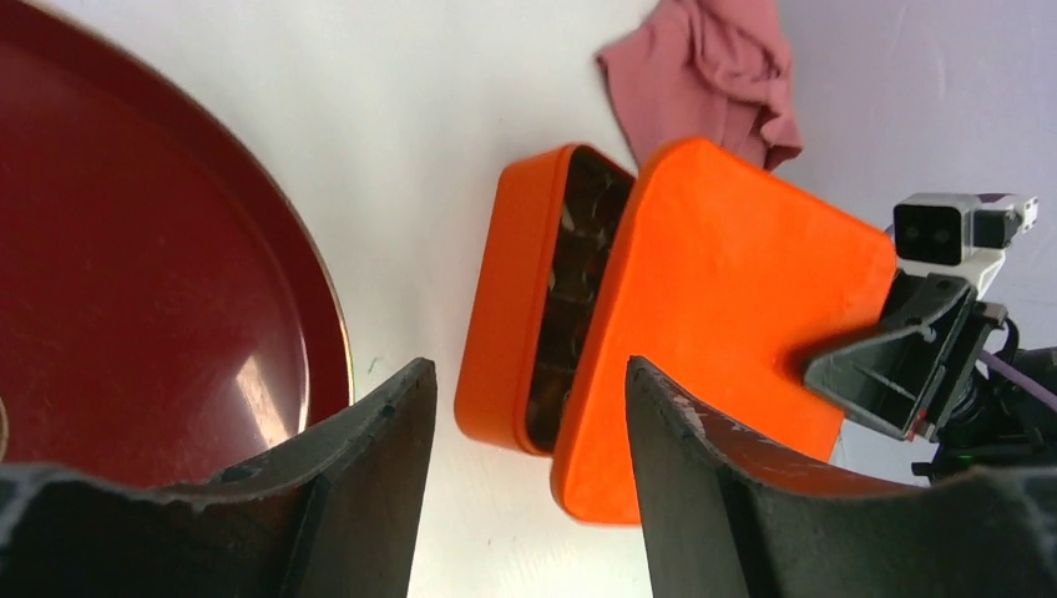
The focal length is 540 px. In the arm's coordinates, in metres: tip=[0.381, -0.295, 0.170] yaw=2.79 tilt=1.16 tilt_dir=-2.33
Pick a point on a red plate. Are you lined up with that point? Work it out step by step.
Red plate: pixel (173, 349)
Where the gripper would land if lowered vertically: (339, 367)
Error right in the image ≈ -0.062 m
Error up in the image ≈ 0.007 m
Image right, in the arm's axes = (cos(yaw), sin(yaw)) = (cos(2.79), sin(2.79)) = (-0.939, 0.344)
Image up, in the arm's axes = (-sin(yaw), cos(yaw)) = (-0.344, -0.939)
Move = error right · image right + error up · image up = -0.062 · (-0.939, 0.344) + 0.007 · (-0.344, -0.939) = (0.056, -0.028) m
Target = tip + move = (0.381, -0.295) + (0.056, -0.028) = (0.437, -0.323) m
Distance to move = √(0.056² + (-0.028)²) = 0.063 m
Lined up (within 0.02 m)? 0.063 ≥ 0.02, so no
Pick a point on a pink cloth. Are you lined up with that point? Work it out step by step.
Pink cloth: pixel (698, 71)
Where the gripper would land if lowered vertically: (339, 367)
Error right in the image ≈ 0.317 m
Error up in the image ≈ 0.264 m
Image right, in the arm's axes = (cos(yaw), sin(yaw)) = (cos(2.79), sin(2.79)) = (-0.939, 0.344)
Image up, in the arm's axes = (-sin(yaw), cos(yaw)) = (-0.344, -0.939)
Move = error right · image right + error up · image up = 0.317 · (-0.939, 0.344) + 0.264 · (-0.344, -0.939) = (-0.388, -0.139) m
Target = tip + move = (0.381, -0.295) + (-0.388, -0.139) = (-0.007, -0.434) m
Distance to move = √((-0.388)² + (-0.139)²) = 0.412 m
Lined up (within 0.02 m)? 0.412 ≥ 0.02, so no
